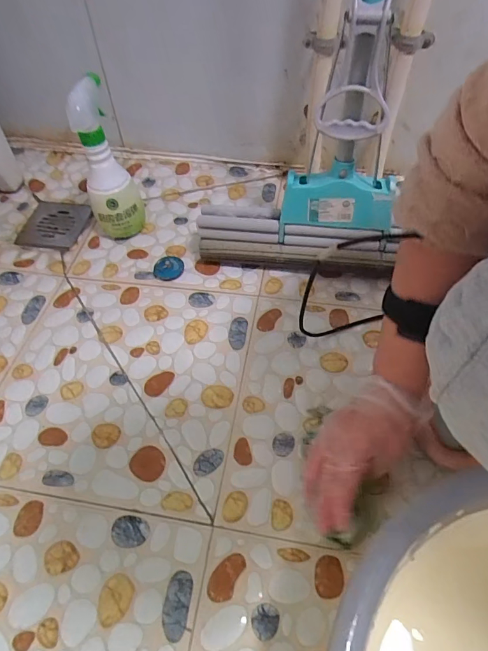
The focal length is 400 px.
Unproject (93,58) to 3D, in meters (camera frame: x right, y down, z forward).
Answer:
(-0.244, -0.433, 0.644)

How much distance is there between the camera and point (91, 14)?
574mm

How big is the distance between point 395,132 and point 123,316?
52.9 centimetres

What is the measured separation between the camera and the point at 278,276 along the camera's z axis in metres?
0.582

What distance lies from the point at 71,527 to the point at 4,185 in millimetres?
586

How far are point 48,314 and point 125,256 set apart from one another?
0.142 m

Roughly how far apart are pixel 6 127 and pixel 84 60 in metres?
0.210

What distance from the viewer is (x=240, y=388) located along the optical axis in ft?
1.578

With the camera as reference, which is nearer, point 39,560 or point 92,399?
point 39,560

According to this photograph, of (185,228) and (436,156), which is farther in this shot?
(185,228)

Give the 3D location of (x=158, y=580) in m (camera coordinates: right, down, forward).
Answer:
(-0.079, 0.236, 0.367)

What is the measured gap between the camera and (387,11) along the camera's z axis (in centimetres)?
35.7

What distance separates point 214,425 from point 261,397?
0.065 m

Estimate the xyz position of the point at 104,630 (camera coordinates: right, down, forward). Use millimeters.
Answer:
(-123, 267, 348)

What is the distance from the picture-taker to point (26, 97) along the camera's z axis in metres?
0.696

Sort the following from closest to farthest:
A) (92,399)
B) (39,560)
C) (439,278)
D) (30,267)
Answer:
(439,278) < (39,560) < (92,399) < (30,267)

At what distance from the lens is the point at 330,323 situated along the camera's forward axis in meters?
0.535

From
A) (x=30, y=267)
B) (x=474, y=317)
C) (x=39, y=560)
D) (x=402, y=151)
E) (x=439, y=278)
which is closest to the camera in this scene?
(x=474, y=317)

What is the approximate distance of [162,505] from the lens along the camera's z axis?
0.407 metres

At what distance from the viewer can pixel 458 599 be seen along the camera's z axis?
349mm

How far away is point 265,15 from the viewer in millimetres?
580

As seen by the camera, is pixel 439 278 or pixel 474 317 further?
pixel 439 278

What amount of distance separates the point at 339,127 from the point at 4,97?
23.98 inches
